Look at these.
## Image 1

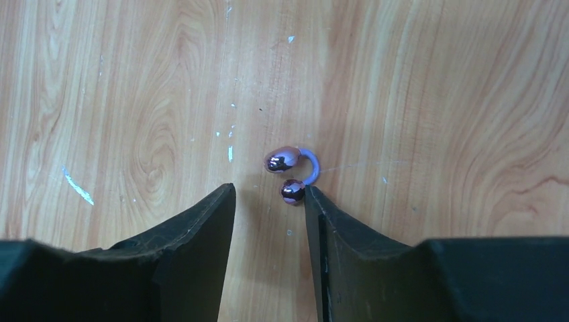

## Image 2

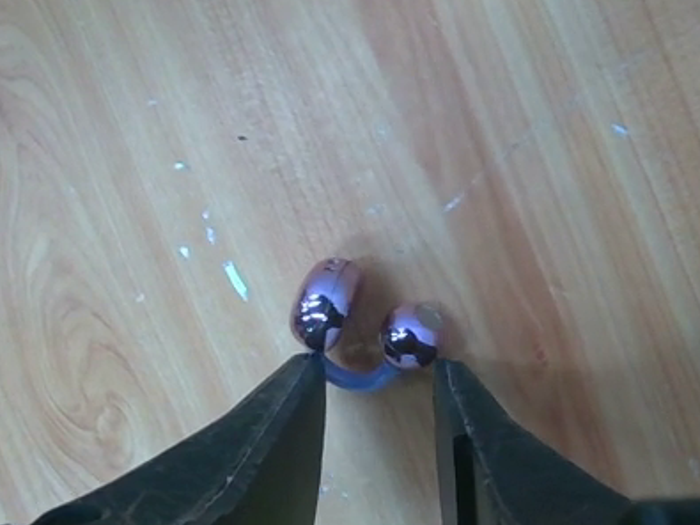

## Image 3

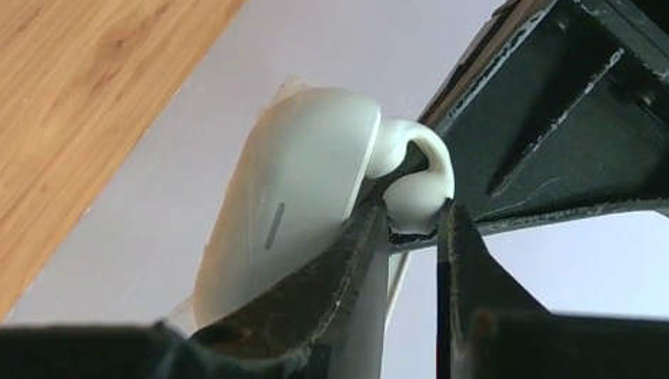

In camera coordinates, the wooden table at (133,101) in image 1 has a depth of 174 millimeters.
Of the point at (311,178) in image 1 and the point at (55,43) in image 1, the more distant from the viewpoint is the point at (55,43) in image 1.
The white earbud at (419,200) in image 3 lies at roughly 144 millimeters from the camera.
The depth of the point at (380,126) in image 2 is 149 millimeters.
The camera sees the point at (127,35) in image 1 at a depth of 175 millimeters.
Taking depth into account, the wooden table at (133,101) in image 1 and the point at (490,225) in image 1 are 204 millimeters apart.
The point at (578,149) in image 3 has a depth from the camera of 152 millimeters.
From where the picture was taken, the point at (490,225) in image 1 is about 135 millimeters away.
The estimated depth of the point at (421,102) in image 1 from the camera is 141 millimeters.
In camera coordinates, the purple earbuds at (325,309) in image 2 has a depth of 145 millimeters.
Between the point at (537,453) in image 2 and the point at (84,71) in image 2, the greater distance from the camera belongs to the point at (84,71) in image 2.
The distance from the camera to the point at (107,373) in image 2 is 180 millimeters.
